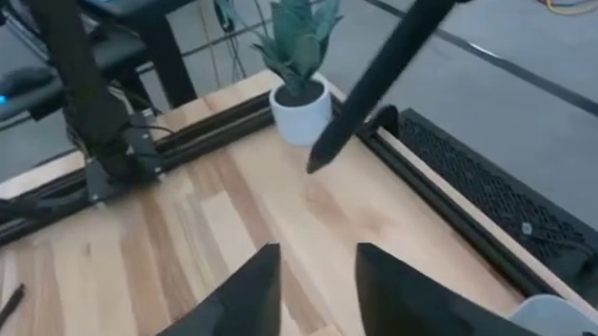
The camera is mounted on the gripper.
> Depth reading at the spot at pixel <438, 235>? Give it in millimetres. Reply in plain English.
The distance between the lens and the spot at pixel <438, 235> is 500mm.
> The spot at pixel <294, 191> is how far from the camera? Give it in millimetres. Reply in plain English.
Relative to the camera, the spot at pixel <294, 191> sits at a depth of 597mm.
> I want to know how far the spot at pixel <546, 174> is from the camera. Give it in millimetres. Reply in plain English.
From the lens, the spot at pixel <546, 174> is about 1614mm away.
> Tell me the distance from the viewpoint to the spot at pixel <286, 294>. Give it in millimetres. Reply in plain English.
The camera's distance to the spot at pixel <286, 294> comes out to 476mm.
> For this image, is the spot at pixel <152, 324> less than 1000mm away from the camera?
yep
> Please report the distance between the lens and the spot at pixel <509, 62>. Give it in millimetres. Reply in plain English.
The spot at pixel <509, 62> is at a depth of 2197mm.
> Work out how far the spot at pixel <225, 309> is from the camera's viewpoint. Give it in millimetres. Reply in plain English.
In this image, the depth of the spot at pixel <225, 309> is roughly 67mm.
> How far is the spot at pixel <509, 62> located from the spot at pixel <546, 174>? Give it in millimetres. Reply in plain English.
The segment joining the spot at pixel <509, 62> and the spot at pixel <546, 174> has a length of 834mm.
